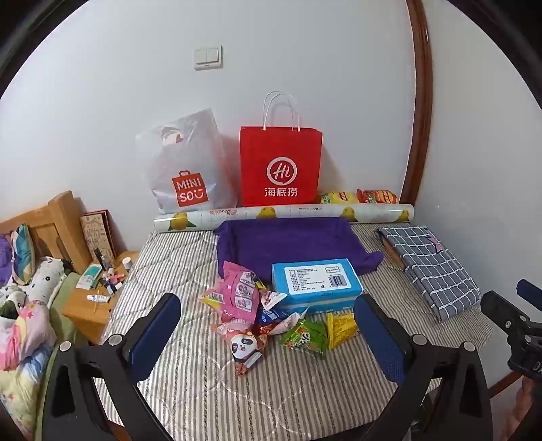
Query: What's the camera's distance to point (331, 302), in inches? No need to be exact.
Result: 14
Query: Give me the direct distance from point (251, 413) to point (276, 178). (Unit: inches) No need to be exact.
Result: 22
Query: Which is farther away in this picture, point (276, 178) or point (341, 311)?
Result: point (276, 178)
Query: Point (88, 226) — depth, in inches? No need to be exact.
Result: 25
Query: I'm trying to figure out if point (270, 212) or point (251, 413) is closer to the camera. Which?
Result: point (251, 413)
